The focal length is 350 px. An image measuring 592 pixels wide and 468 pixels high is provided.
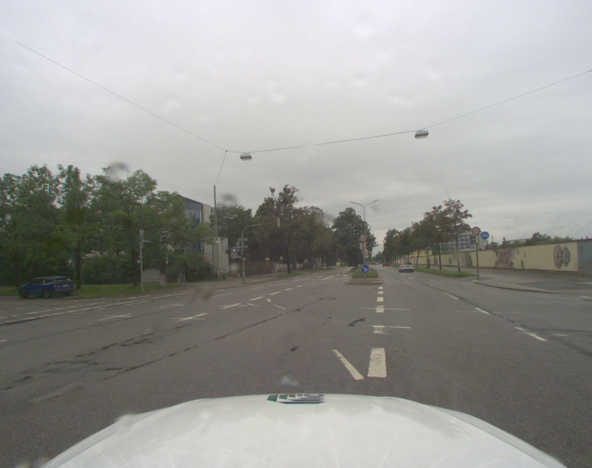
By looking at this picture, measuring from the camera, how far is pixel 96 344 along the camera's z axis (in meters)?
7.38

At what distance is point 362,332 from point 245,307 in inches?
255

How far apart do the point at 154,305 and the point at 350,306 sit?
9463 millimetres

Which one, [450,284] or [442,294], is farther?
[450,284]

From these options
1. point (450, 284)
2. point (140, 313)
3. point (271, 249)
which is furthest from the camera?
point (271, 249)

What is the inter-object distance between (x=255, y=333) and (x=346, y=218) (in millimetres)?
55036

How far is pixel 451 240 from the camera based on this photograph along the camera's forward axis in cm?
3764

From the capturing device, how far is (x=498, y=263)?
38.7 meters

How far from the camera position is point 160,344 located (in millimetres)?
6909

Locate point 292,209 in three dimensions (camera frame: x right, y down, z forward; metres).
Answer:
(-0.60, -3.47, 52.16)

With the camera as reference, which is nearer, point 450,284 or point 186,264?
point 450,284

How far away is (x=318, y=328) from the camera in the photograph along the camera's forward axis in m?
8.21

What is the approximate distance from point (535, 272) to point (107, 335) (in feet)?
98.9

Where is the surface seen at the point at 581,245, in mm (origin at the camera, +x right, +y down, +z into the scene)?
(18854, 779, 23332)

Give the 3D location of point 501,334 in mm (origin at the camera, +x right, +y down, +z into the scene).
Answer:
(4110, 2006, 6903)

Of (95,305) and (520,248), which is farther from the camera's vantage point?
(520,248)

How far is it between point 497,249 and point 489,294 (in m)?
27.1

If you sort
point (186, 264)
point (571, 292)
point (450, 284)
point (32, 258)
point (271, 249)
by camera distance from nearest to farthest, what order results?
point (571, 292)
point (450, 284)
point (186, 264)
point (32, 258)
point (271, 249)

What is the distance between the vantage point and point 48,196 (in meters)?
28.0

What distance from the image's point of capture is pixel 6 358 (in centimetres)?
648

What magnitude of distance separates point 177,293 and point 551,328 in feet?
72.0

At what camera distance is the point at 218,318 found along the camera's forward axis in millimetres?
10382

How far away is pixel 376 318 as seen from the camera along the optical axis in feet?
30.4
